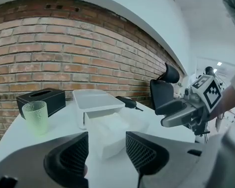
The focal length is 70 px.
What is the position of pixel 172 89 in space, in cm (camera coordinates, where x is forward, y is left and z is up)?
(85.4, -69.5, 5.6)

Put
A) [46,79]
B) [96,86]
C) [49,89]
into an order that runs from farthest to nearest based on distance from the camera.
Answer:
[96,86], [46,79], [49,89]

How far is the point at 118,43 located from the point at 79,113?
57.2 centimetres

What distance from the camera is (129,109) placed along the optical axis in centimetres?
47.4

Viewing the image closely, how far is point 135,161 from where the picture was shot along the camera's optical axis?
0.216 ft

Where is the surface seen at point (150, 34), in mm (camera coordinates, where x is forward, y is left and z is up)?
(621, -343, 589)

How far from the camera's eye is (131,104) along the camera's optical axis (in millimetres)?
482

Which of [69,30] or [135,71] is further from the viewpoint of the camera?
[135,71]

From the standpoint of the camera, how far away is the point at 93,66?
0.471 meters

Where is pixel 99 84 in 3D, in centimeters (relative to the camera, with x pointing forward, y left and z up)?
(53.6, 12.7, 6.8)

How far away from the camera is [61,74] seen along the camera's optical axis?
0.368m

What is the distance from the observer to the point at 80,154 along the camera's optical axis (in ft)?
0.211

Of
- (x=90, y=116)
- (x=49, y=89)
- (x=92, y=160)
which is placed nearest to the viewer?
(x=92, y=160)

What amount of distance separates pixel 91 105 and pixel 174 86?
2015mm

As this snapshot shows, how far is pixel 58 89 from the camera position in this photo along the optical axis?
32.1 cm

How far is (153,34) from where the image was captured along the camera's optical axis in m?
0.597

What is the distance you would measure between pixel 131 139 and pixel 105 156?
0.431 ft

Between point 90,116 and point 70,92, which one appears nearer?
point 90,116

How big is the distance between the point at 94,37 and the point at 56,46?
248 millimetres

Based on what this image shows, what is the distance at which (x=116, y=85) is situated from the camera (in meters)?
0.626

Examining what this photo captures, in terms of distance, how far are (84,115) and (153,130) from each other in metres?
0.294

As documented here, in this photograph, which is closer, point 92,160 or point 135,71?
point 92,160

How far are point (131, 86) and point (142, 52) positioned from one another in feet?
1.215
